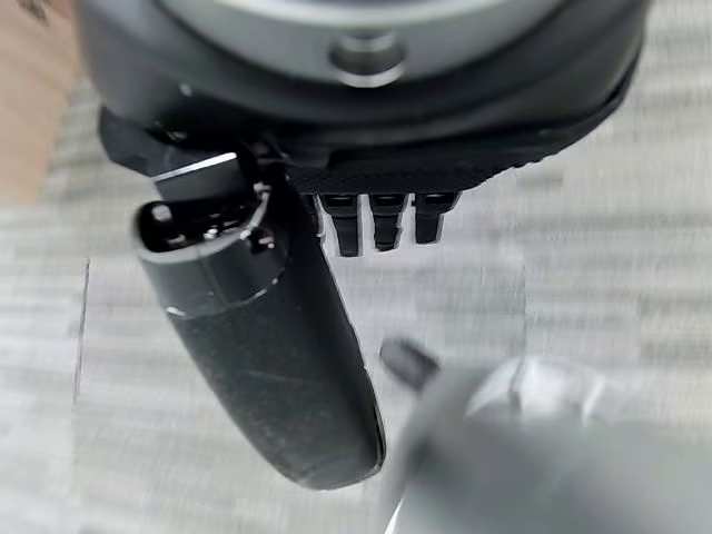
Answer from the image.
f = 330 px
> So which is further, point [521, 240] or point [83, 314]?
Point [83, 314].
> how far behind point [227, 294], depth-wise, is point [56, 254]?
71.9 cm.
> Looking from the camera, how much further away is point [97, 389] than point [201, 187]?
65.2 cm.
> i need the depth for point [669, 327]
48.2 cm.
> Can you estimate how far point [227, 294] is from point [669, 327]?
63.9 cm.
